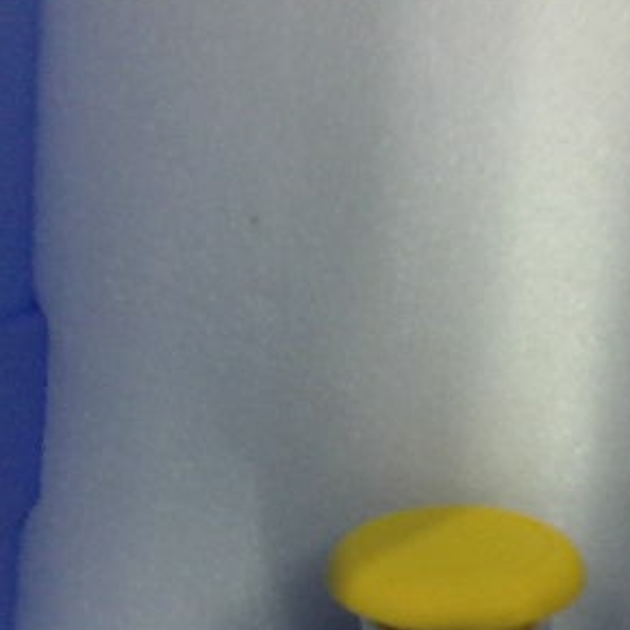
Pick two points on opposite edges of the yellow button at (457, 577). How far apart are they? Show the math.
Actual span ≈ 4.0 cm
Endpoints: (331, 577), (583, 577)
Apparent span = 583 - 331 = 252 px
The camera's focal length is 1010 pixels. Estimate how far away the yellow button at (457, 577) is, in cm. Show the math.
Depth = focal length * actual span / apparent span = 1010 * 4.0 / 252 = 16.0 cm
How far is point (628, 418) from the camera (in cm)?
17.0
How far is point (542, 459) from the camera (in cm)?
17.2
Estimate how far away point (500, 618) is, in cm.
14.7
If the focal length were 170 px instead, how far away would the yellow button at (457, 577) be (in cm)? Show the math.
Depth = focal length * actual span / apparent span = 170 * 4.0 / 252 = 2.7 cm
